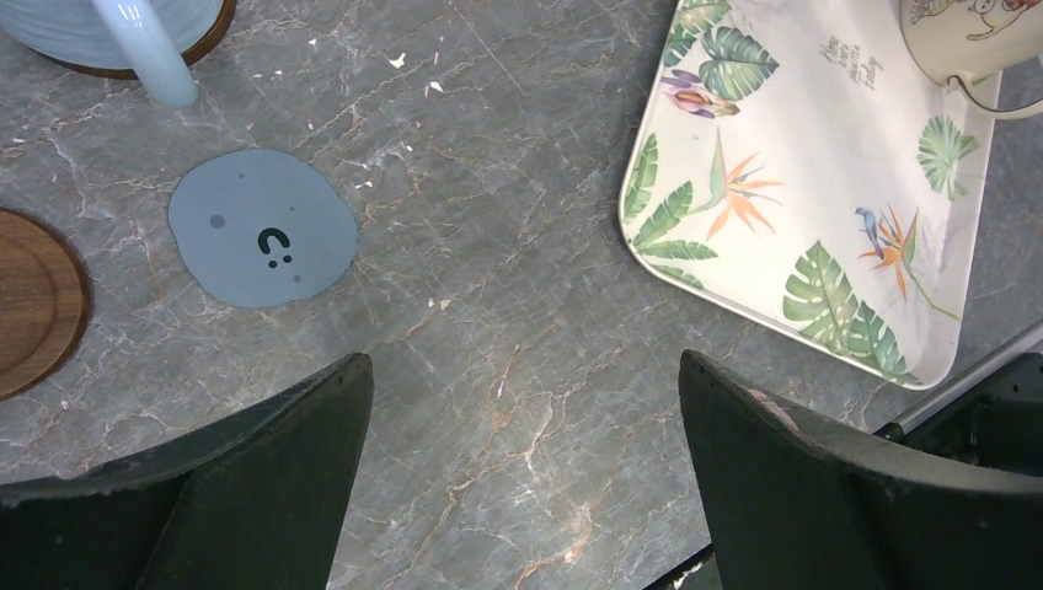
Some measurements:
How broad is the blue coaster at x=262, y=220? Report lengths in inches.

3.2 in

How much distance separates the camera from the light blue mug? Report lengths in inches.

8.7 in

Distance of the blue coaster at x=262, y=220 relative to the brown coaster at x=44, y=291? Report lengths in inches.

3.8 in

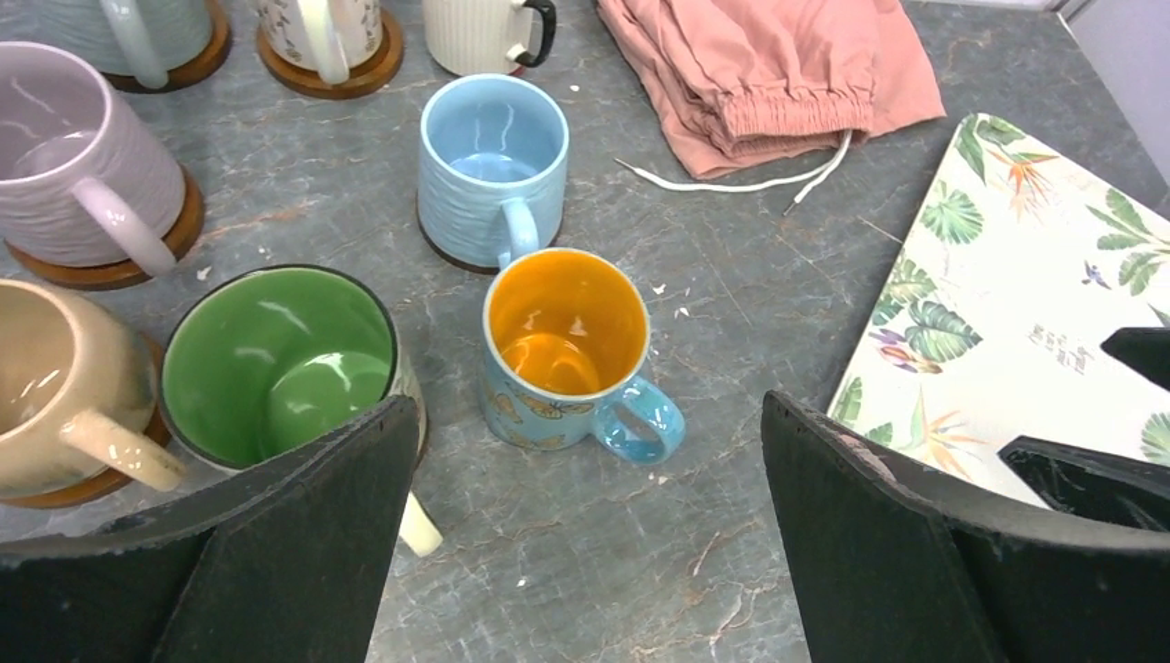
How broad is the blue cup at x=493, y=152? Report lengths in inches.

3.5 in

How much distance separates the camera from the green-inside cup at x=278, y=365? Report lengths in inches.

13.6 in

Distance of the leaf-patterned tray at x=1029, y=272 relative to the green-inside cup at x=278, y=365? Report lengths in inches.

23.9 in

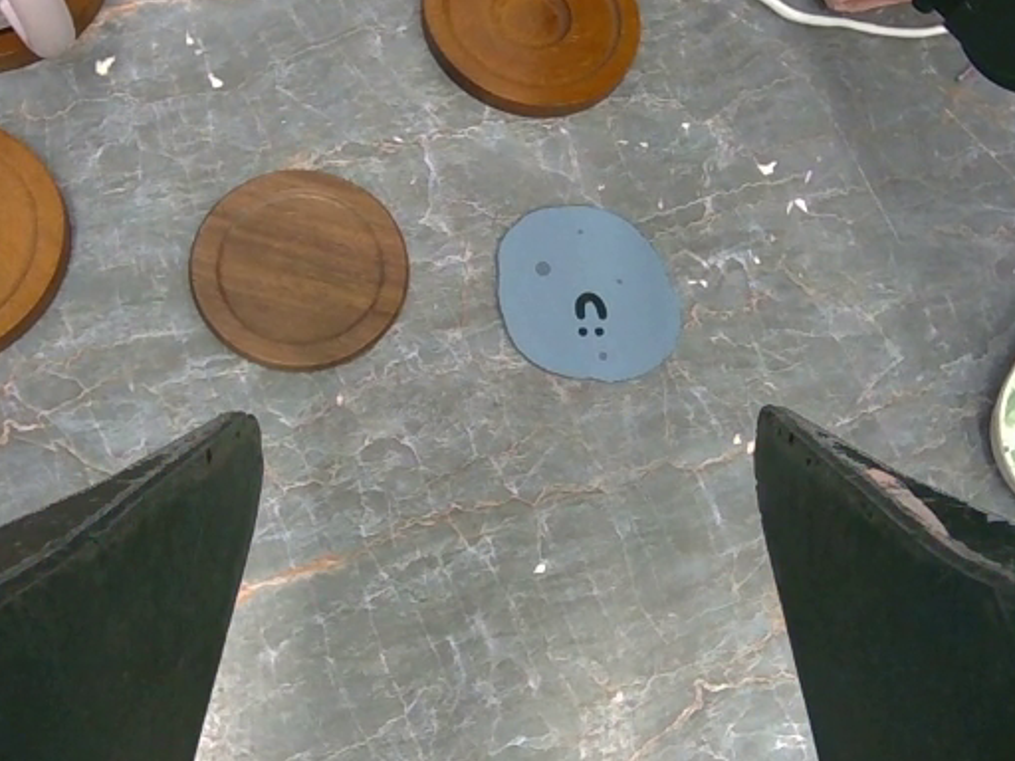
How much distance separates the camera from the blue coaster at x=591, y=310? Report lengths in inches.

15.1 in

